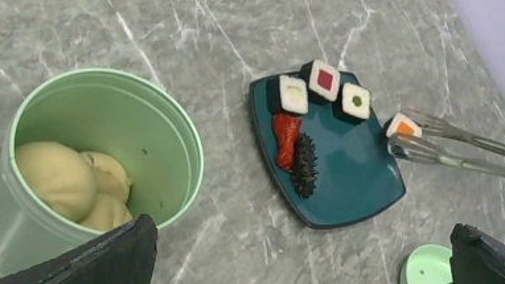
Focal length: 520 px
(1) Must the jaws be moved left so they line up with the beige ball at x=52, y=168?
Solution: Yep.
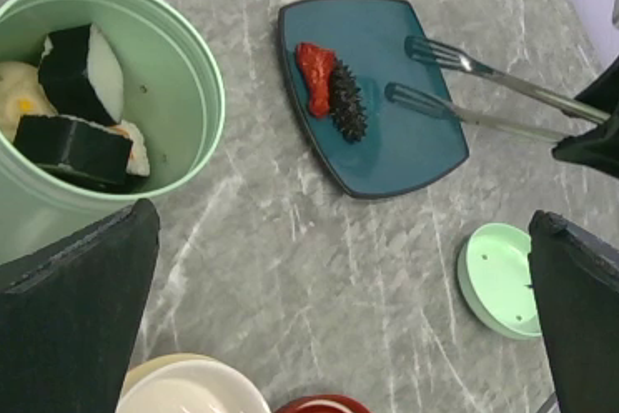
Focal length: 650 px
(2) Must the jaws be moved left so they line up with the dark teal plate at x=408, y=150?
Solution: Nope.
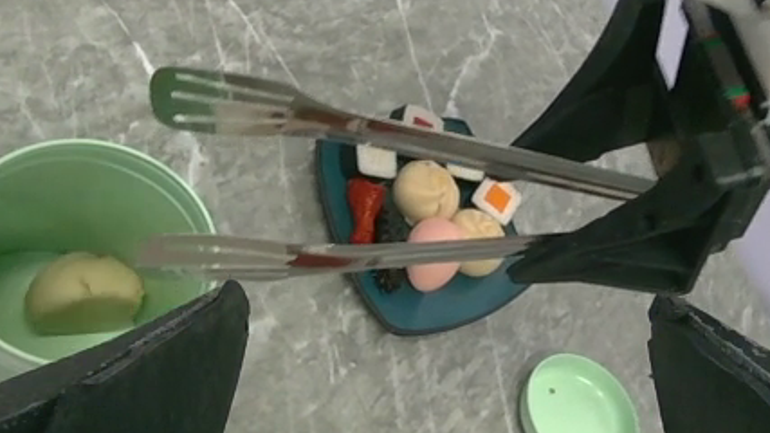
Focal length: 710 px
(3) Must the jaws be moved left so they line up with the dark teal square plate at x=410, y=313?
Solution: Yep.
